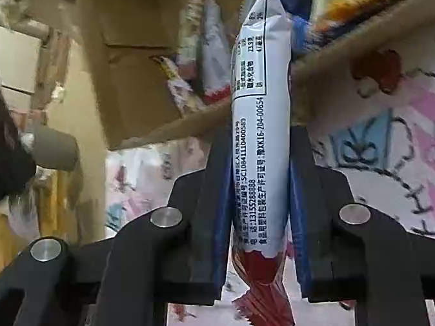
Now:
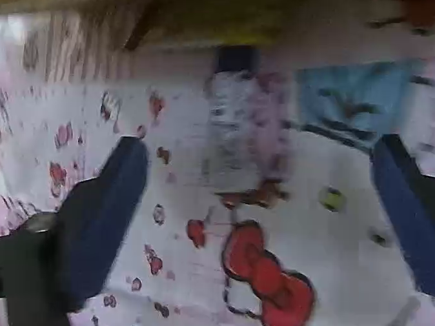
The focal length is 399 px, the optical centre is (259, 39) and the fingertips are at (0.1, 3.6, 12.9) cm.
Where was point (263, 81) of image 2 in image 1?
[313, 146]
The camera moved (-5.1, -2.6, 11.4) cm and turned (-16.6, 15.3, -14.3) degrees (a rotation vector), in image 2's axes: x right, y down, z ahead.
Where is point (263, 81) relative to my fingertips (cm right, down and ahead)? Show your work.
Match in image 1: (313, 146)
Lens distortion: small
With the camera's turn undone = (313, 146) rotated by (16.6, -15.3, 14.3) degrees = (193, 25)
Shift in x = 193 - 263 = -70 px
Pixels from centre = 193 - 259 = -66 px
Depth = (focal length × move right - pixels from centre × move ahead) / shift = (399 × (-5.1) - (-66) × 11.4) / (-70) = (-2034.9 - (-752.4)) / (-70) = -1282.5 / (-70) = 18.3 cm
Right of the camera = (x - centre x) × depth / focal length = (263 - 259) × 18.3 / 399 = 0.2 cm
Down from the camera = (y - centre y) × depth / focal length = (81 - 39) × 18.3 / 399 = 1.9 cm
From the fingertips = (right, down, depth) - fingertips = (0.2, 1.9, 18.3) - (0.1, 3.6, 12.9) = (0.1, -1.7, 5.4) cm
Between the fingers? no
